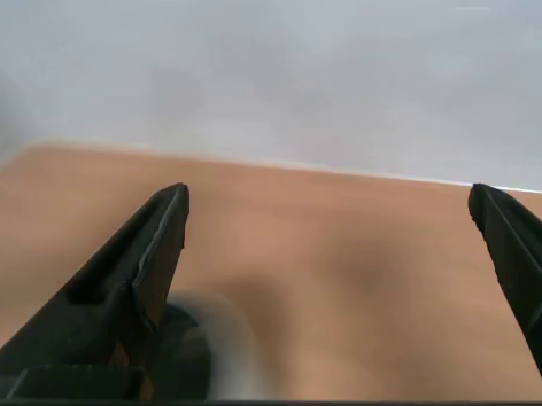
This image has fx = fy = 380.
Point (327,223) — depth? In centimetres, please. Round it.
64 cm
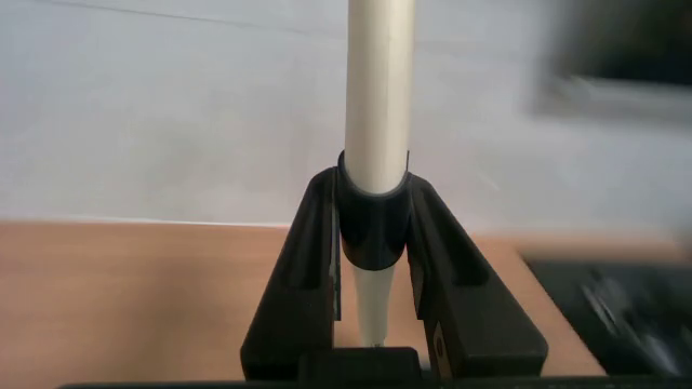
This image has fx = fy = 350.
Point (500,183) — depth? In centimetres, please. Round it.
74 cm
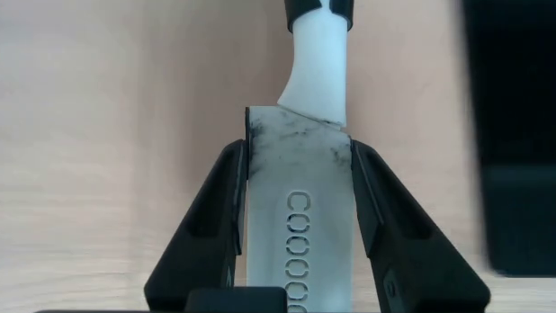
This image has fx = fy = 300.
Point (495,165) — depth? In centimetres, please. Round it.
18 cm
